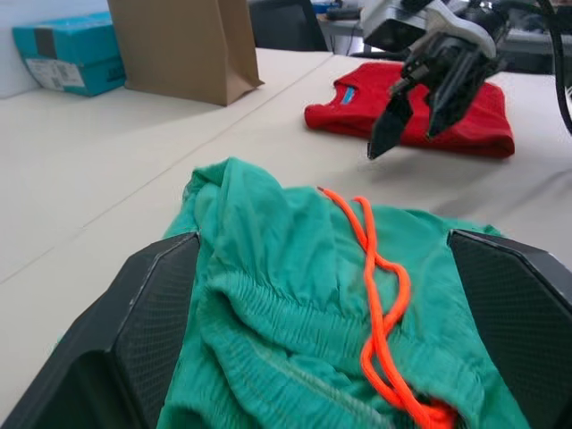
The camera is separated from the point at <478, 401> by 13.6 cm.
Going straight from the point at <478, 401> to the point at <220, 365> covers 10.5 cm.
Judging by eye, the point at <239, 88> is 51.6 cm from the camera.
From the lens, the point at <220, 365> is about 15.1 cm away.
